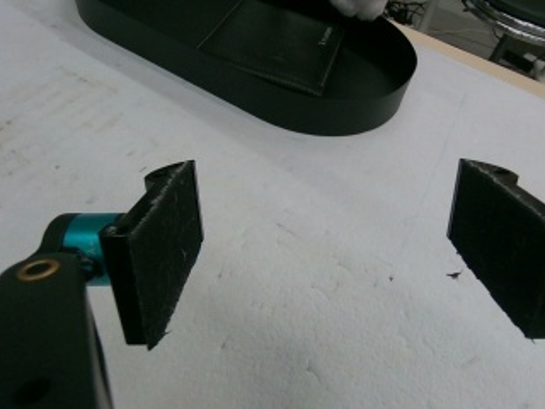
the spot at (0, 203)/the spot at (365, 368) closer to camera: spot at (365, 368)
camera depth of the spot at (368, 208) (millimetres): 217
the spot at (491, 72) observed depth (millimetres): 373
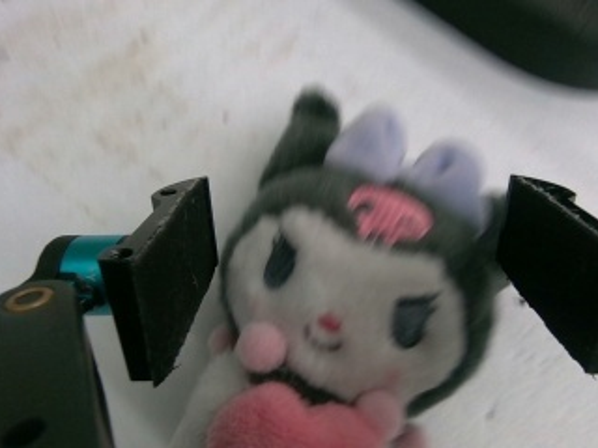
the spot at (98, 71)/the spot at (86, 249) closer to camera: spot at (86, 249)
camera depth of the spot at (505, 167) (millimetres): 161
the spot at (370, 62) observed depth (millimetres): 171
